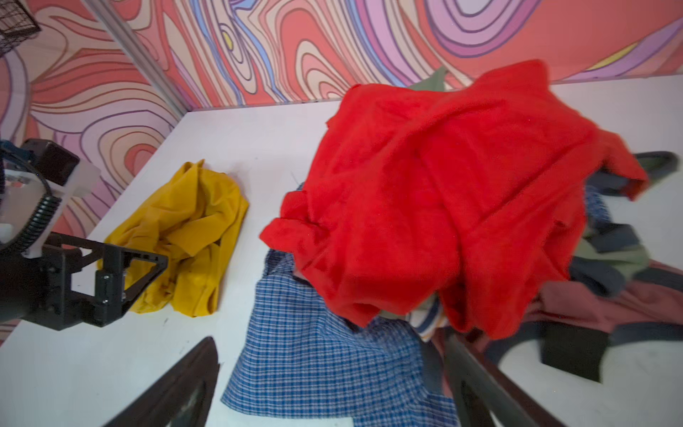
**Question:** Could you estimate how far pixel x=558, y=62 is from the camera? Roughly is fine.
**Answer:** around 15 inches

**Question:** Which one is more in the foreground, pixel x=72, y=86 or pixel x=268, y=278?
**Answer:** pixel x=268, y=278

**Question:** Would pixel x=210, y=83 be farther from the viewpoint than pixel x=306, y=112? (Y/N)
**Answer:** Y

